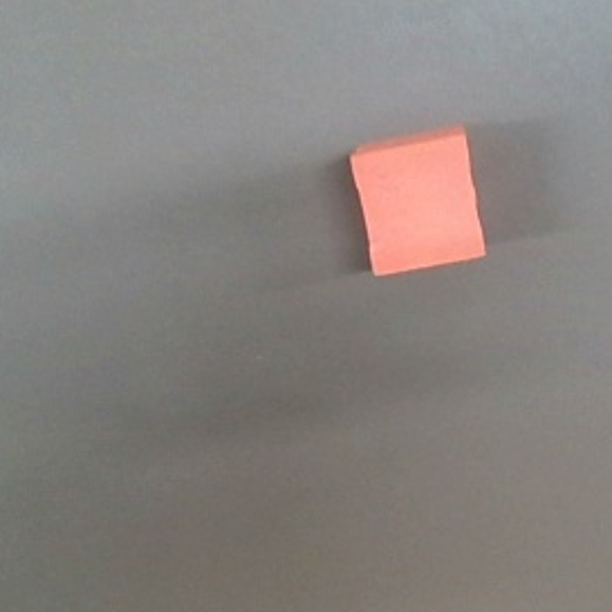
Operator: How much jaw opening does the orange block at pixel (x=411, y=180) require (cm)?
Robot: Around 5.8 centimetres, I'd say.
